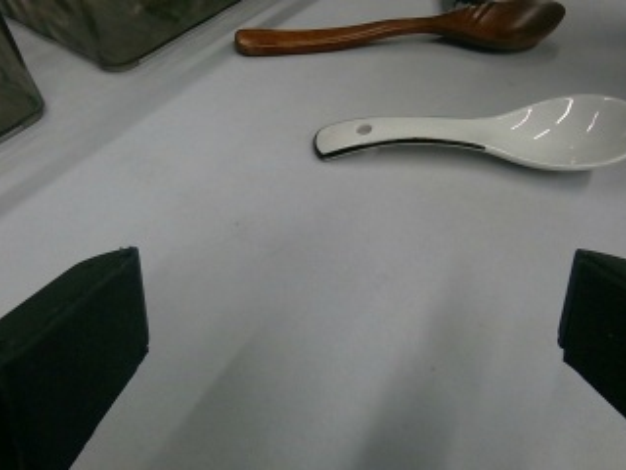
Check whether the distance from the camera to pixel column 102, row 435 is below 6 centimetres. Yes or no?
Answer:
no
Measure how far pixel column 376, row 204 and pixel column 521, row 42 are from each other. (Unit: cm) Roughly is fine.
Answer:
about 14 centimetres
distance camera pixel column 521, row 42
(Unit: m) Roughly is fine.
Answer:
about 0.23 metres
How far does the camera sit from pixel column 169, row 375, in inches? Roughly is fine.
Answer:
about 5 inches
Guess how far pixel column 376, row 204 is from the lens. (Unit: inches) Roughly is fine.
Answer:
about 6 inches
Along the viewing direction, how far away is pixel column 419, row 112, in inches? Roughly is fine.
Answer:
about 8 inches
